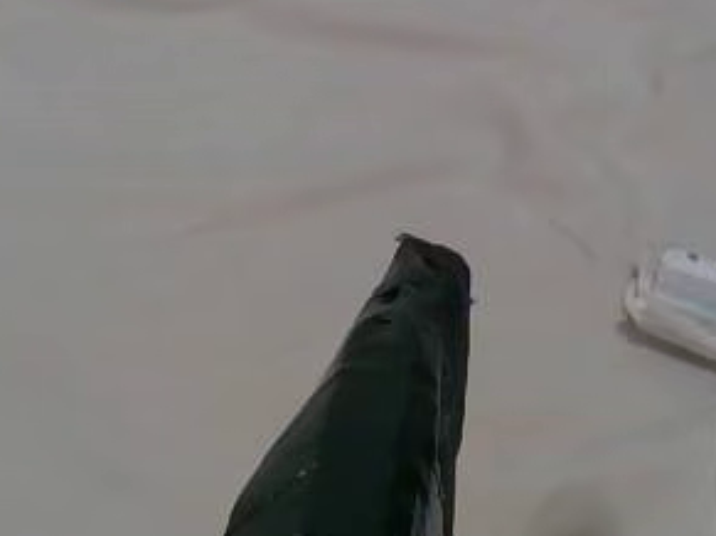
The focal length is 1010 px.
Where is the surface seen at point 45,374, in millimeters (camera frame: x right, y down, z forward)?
(-92, 31, 321)

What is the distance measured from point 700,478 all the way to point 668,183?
3.70 inches

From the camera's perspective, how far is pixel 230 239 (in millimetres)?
333

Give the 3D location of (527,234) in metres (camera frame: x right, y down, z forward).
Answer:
(0.052, -0.010, 0.306)

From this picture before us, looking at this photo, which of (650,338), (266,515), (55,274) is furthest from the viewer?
(55,274)

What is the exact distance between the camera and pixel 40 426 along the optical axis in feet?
1.02

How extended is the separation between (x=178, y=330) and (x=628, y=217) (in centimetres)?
14.1

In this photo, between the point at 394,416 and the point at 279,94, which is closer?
the point at 394,416

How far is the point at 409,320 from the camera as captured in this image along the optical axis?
88 millimetres

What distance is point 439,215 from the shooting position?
0.32 meters

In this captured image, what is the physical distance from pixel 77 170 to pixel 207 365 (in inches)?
3.90

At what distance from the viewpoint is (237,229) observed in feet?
1.10

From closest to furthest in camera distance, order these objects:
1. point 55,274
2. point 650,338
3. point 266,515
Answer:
point 266,515 < point 650,338 < point 55,274

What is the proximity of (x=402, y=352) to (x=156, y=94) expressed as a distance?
1.030 feet

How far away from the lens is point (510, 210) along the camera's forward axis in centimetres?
31.2

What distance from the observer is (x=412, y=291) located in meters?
0.09

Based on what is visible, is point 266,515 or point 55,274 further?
point 55,274

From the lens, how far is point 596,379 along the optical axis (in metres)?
0.28

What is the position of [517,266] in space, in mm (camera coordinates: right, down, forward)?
(48, 0, 301)

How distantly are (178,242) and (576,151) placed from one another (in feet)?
0.43

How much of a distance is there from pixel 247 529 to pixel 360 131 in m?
0.28

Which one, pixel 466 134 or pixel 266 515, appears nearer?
pixel 266 515

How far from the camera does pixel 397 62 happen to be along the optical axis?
0.36 metres
